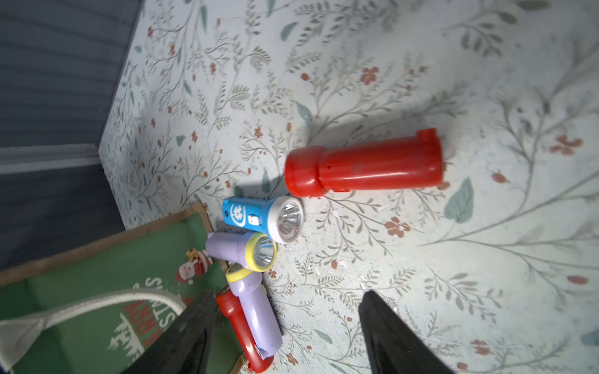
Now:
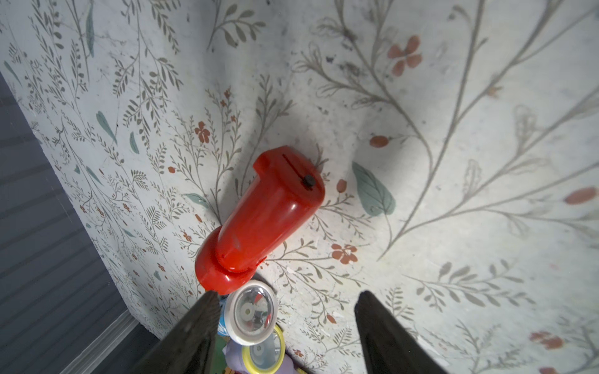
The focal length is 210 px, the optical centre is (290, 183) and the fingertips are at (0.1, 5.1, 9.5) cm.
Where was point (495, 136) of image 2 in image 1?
[566, 221]
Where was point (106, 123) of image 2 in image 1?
out of view
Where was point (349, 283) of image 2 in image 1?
[379, 248]
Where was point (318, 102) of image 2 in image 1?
[484, 127]
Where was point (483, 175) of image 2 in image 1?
[540, 237]
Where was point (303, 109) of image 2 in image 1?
[468, 123]
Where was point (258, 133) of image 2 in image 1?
[416, 111]
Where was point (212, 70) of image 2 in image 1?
[429, 46]
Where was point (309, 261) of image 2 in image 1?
[361, 216]
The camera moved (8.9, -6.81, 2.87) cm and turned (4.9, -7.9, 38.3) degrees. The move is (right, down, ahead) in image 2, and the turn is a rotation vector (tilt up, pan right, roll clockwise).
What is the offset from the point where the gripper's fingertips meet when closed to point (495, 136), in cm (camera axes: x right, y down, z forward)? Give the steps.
Same point in image 1: (566, 221)
Lens distortion: small
With the camera's turn undone = (566, 221) rotated by (-4.9, 7.9, -38.3) degrees = (614, 21)
Parallax in x = 614 - 495 = 119 px
Pixels from centre = 614 - 290 = 324 px
Depth = (focal length × move right - pixels from centre × move ahead) / parallax = (210 × 8.9 - 324 × 2.87) / 119 = (1869 - 929.88) / 119 = 939.12 / 119 = 7.9 cm
Right of the camera ≈ 7.7 cm
Down from the camera ≈ -1.6 cm
Offset = (right, down, depth) - fingertips = (7.7, -1.6, 7.9) - (0.1, 5.1, 9.5) = (7.6, -6.7, -1.6) cm
Would the fingertips close on that exact spot? no
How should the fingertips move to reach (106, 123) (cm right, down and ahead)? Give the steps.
Same point in image 1: out of view, so can't triangulate
Depth ≈ 19.8 cm
Right of the camera ≈ -17.4 cm
Down from the camera ≈ -5.3 cm
Offset = (right, down, depth) - fingertips = (-17.4, -5.3, 19.8) - (0.1, 5.1, 9.5) = (-17.5, -10.4, 10.3) cm
Would the fingertips close on that exact spot? no
